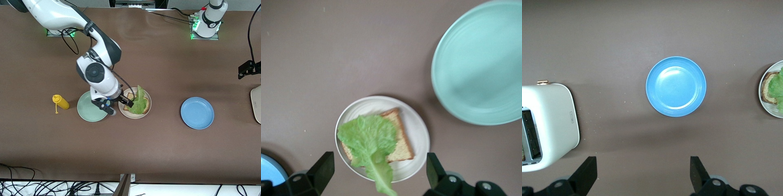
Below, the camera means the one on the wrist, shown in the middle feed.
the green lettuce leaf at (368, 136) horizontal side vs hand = left
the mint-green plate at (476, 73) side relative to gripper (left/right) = right
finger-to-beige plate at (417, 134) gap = 17.5 centimeters
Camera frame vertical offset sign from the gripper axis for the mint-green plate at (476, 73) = up
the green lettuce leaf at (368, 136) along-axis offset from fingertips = 13.7 centimeters
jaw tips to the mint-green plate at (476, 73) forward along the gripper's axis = 12.6 centimeters
